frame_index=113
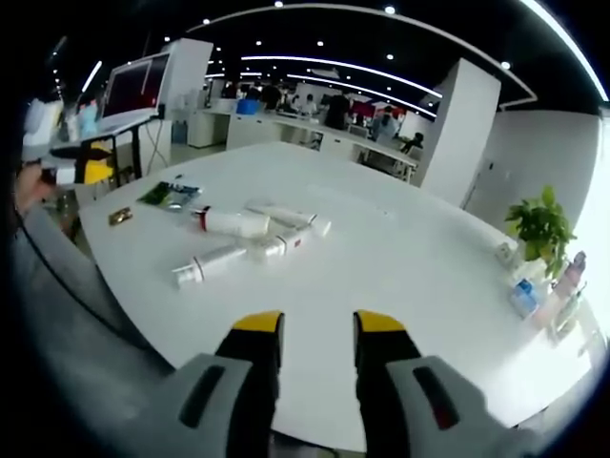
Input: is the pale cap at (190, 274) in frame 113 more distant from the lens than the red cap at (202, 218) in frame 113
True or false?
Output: false
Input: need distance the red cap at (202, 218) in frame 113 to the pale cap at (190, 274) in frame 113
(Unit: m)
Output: 0.128 m
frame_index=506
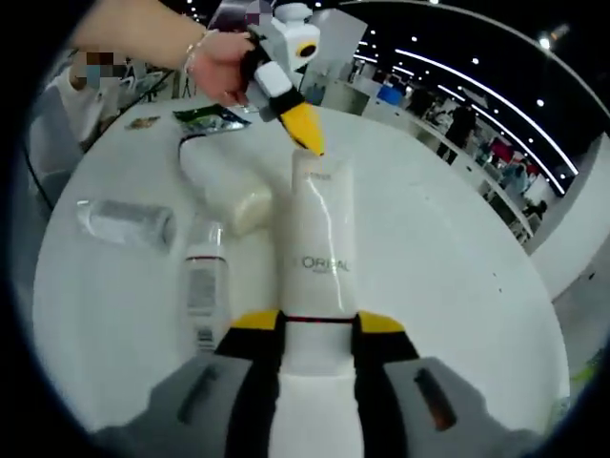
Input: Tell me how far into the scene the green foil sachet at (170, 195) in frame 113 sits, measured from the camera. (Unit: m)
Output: 0.396 m
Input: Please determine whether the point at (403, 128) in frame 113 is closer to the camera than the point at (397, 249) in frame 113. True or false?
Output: false
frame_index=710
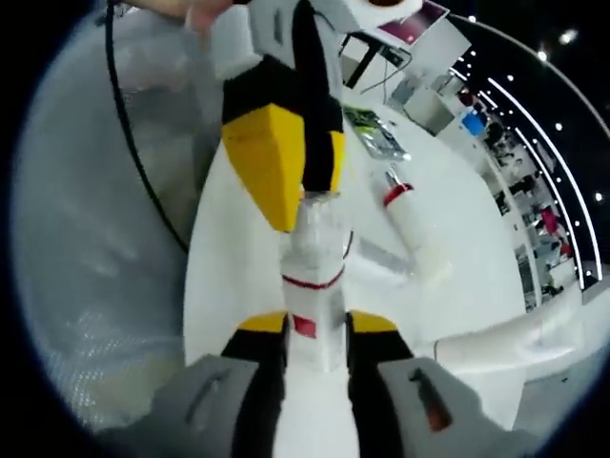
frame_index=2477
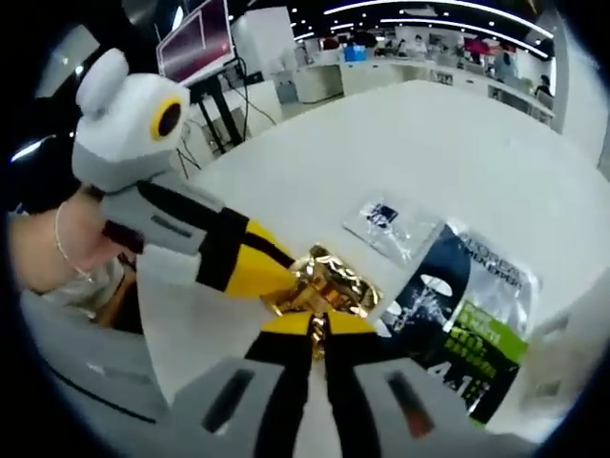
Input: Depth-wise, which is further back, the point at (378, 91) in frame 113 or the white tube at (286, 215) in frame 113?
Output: the point at (378, 91) in frame 113
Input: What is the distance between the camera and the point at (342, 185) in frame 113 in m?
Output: 0.713 m
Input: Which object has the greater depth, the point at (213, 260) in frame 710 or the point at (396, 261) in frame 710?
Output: the point at (396, 261) in frame 710
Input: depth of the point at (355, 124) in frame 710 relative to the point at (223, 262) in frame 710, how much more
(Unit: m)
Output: 0.187 m
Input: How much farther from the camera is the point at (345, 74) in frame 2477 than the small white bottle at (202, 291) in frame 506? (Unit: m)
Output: 2.132 m
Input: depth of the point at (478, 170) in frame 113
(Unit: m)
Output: 2.270 m
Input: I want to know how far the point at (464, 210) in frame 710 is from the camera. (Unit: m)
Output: 0.401 m
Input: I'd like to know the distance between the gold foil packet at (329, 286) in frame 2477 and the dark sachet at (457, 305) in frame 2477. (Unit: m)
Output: 0.095 m
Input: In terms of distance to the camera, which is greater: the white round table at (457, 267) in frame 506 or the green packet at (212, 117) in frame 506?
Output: the green packet
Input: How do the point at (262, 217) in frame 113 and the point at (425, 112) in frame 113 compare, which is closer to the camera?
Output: the point at (262, 217) in frame 113
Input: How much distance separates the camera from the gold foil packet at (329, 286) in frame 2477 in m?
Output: 0.136 m
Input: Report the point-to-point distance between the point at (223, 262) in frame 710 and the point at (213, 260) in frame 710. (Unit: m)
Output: 0.008 m
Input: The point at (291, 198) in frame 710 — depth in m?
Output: 0.070 m
